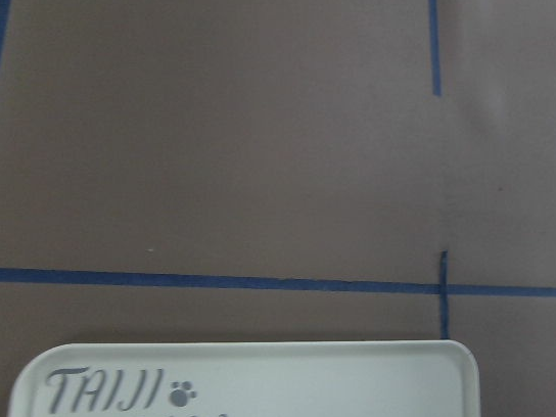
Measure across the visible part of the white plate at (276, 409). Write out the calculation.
Physical size: about 38.1 cm
Opposite edges: (10, 409), (478, 409)
Size in the image = 478 - 10 = 468 px
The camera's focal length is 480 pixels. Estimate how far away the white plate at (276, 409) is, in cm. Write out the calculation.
Depth = focal length * physical size / size in the image = 480 * 38.1 / 468 = 39.1 cm
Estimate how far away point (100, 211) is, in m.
0.370
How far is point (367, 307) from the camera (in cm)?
43.5
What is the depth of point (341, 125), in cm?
46.1
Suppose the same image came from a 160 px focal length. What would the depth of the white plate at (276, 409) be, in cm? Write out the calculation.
Depth = focal length * physical size / size in the image = 160 * 38.1 / 468 = 13.0 cm
